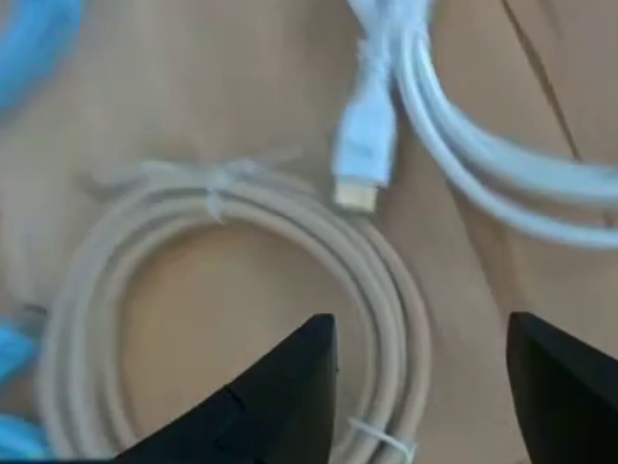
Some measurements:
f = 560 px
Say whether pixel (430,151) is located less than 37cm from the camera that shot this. Yes
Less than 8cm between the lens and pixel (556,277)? No
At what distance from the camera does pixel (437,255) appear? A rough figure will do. 19cm
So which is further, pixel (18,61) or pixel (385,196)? Pixel (18,61)
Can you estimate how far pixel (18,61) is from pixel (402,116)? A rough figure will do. 16cm
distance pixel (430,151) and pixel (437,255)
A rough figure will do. 3cm
